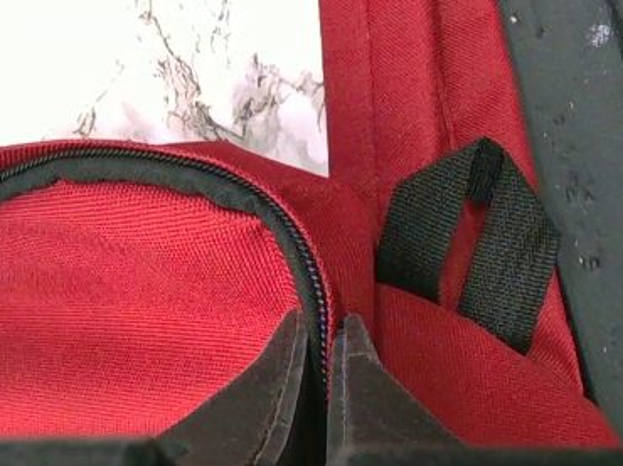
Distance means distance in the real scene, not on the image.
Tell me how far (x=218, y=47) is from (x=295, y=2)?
3.4 centimetres

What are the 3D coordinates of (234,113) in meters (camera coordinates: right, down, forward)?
(-0.029, -0.045, 0.252)

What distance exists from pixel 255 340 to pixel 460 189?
0.09 meters

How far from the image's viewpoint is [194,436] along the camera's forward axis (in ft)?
0.27

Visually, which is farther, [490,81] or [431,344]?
[490,81]

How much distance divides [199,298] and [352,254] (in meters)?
0.04

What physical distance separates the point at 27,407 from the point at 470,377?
0.13m

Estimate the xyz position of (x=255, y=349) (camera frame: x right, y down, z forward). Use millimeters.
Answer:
(-15, 32, 180)

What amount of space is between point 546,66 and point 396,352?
0.11 metres

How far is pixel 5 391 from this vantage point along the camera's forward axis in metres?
0.20

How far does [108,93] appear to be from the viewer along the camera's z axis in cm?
26.9

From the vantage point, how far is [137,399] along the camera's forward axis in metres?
0.18

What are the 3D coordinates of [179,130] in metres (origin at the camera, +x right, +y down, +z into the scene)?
(-0.051, -0.040, 0.260)

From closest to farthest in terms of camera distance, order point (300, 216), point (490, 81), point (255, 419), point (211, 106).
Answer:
point (255, 419)
point (300, 216)
point (490, 81)
point (211, 106)

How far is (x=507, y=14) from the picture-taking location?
0.737 ft

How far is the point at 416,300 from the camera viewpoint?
0.21 meters

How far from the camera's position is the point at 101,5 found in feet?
0.88

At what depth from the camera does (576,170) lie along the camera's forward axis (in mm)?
219

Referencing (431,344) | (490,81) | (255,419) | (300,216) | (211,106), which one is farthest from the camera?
(211,106)

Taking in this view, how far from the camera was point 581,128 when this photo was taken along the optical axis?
0.714 feet

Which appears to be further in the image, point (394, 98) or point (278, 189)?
point (394, 98)

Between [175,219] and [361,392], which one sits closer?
[361,392]

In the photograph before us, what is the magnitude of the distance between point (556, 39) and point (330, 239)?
0.363 feet
